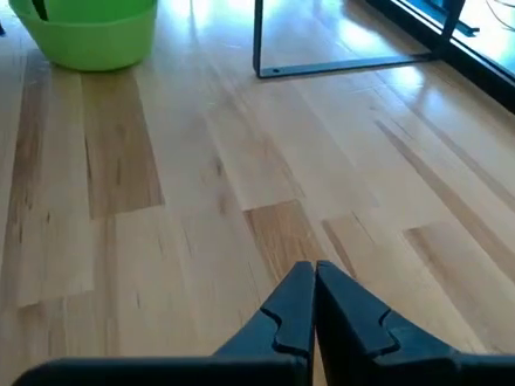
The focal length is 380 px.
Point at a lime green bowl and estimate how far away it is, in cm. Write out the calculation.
Pixel: (93, 39)
Opposite edges: (31, 35), (152, 35)
Span in the image = 152 - 31 = 121 px
True span: about 9.5 cm
Depth = focal length * true span / span in the image = 380 * 9.5 / 121 = 29.8 cm
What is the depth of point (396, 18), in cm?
47.0
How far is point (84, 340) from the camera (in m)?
0.17
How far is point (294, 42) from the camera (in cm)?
41.0
